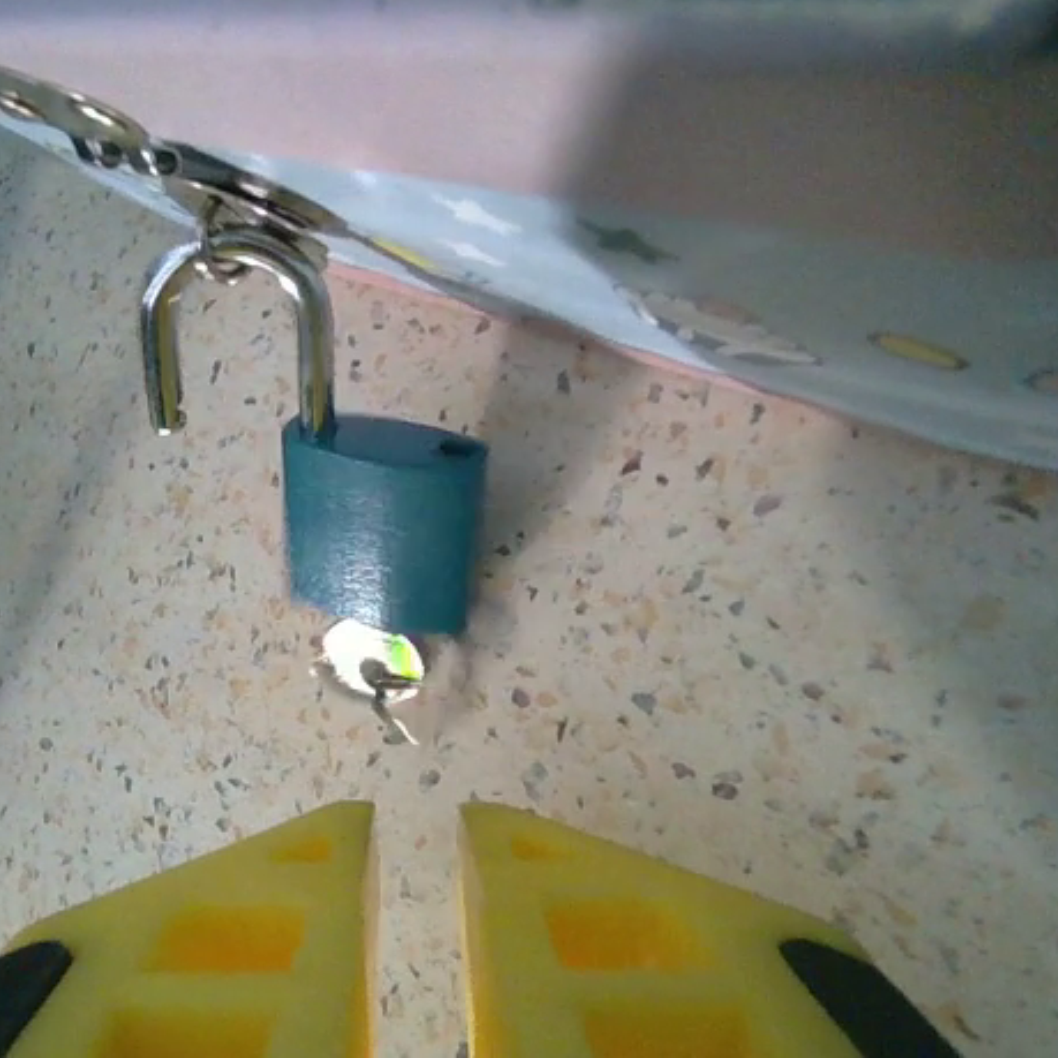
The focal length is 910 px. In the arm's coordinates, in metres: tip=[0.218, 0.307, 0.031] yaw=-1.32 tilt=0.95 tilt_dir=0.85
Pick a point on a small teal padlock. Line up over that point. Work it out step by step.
Small teal padlock: pixel (383, 524)
Going straight down, the gripper lands at: (530, 836)
Error right in the image ≈ -0.004 m
Error up in the image ≈ 0.035 m
Image right, in the arm's axes = (cos(yaw), sin(yaw)) = (cos(-1.32), sin(-1.32)) = (0.248, -0.969)
Image up, in the arm's axes = (-sin(yaw), cos(yaw)) = (0.969, 0.248)
Move = error right × image right + error up × image up = -0.004 × (0.248, -0.969) + 0.035 × (0.969, 0.248) = (0.033, 0.013) m
New position = tip + move = (0.218, 0.307) + (0.033, 0.013) = (0.251, 0.320) m
Length of the move = √(0.033² + 0.013²) = 0.035 m
Lined up before moving (within 0.02 m)? 0.035 ≥ 0.02, so no
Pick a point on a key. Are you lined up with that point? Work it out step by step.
Key: pixel (379, 662)
Going straight down, the gripper lands at: (530, 836)
Error right in the image ≈ -0.018 m
Error up in the image ≈ 0.022 m
Image right, in the arm's axes = (cos(yaw), sin(yaw)) = (cos(-1.32), sin(-1.32)) = (0.248, -0.969)
Image up, in the arm's axes = (-sin(yaw), cos(yaw)) = (0.969, 0.248)
Move = error right × image right + error up × image up = -0.018 × (0.248, -0.969) + 0.022 × (0.969, 0.248) = (0.017, 0.023) m
New position = tip + move = (0.218, 0.307) + (0.017, 0.023) = (0.235, 0.330) m
Length of the move = √(0.017² + 0.023²) = 0.029 m
Lined up (within 0.02 m)? 0.029 ≥ 0.02, so no
